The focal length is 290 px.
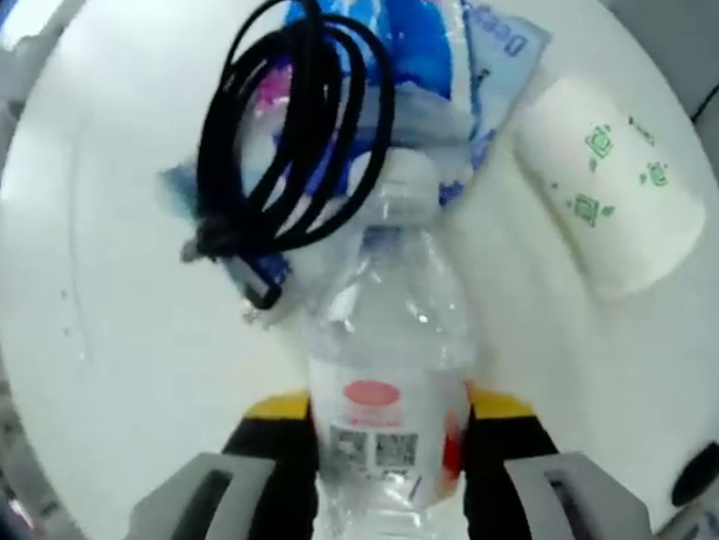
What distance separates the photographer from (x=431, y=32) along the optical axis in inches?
4.35

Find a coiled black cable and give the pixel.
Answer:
(294, 127)

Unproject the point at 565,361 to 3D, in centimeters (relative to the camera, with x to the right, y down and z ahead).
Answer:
(10.2, 4.7, 11.5)

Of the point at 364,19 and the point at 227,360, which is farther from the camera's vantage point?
the point at 227,360

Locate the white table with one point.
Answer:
(114, 360)

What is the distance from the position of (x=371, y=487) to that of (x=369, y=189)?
0.316ft

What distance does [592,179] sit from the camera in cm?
7.5

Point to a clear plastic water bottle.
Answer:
[387, 421]

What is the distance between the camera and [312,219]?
97mm

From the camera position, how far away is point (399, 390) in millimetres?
74

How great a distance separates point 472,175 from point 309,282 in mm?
88

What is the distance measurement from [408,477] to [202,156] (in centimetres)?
14.7

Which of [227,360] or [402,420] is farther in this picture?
[227,360]

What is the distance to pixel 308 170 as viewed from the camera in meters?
0.093

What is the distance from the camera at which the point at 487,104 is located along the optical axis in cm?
11.7

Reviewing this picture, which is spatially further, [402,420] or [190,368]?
[190,368]

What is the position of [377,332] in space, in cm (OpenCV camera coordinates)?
(0.5, 1.9, 8.5)

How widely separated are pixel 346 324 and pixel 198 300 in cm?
9.4

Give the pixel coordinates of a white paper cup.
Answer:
[607, 189]

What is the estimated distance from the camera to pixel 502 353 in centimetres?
11.9

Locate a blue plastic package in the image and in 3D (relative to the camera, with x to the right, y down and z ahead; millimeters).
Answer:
(414, 44), at (24, -110, 109)

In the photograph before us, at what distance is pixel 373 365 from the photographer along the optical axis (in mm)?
79
